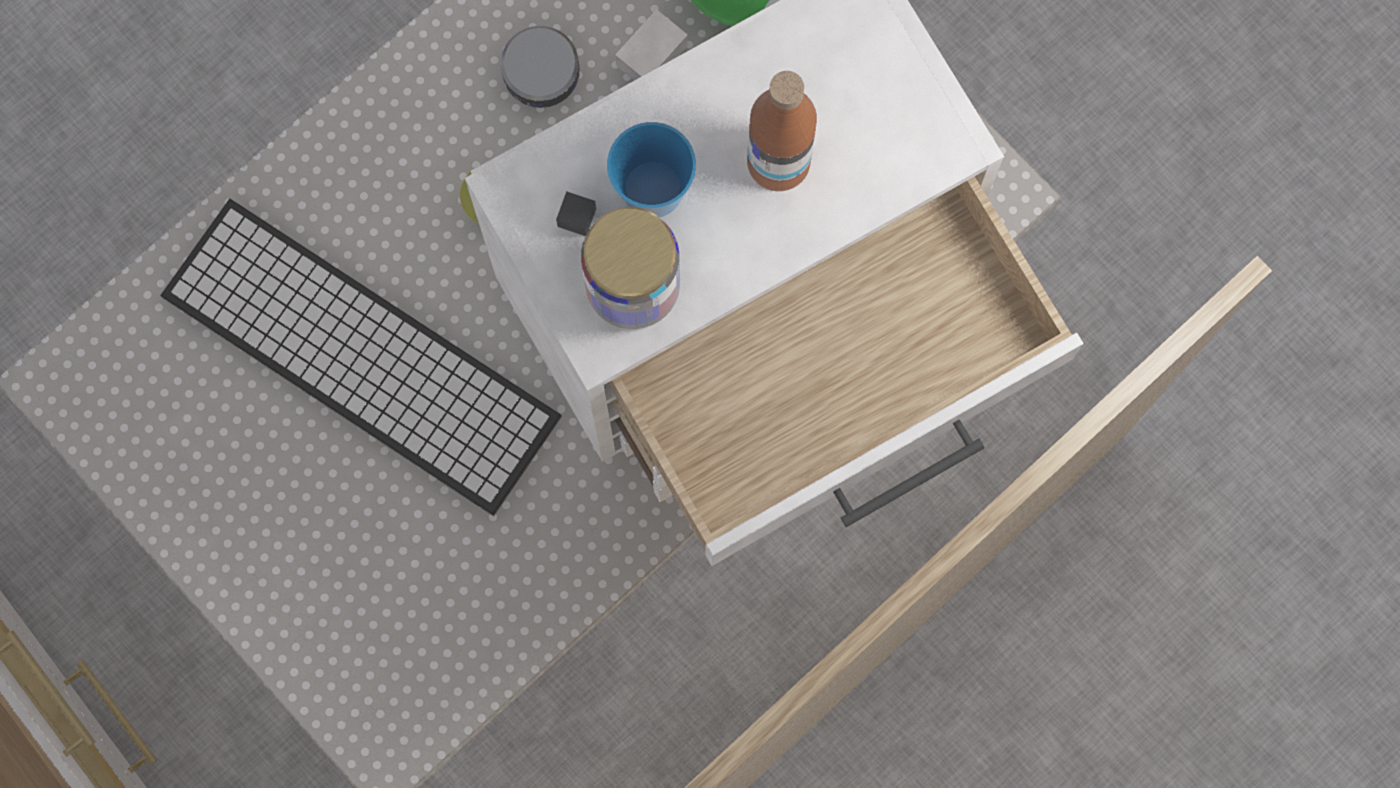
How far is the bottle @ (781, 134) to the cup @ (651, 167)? The distance is about 0.6 ft.
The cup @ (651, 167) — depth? 8.4 ft.
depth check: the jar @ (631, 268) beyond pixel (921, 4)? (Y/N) N
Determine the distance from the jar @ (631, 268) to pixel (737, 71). It's about 0.9 ft.
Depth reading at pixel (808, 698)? Somewhere near 8.4 ft.
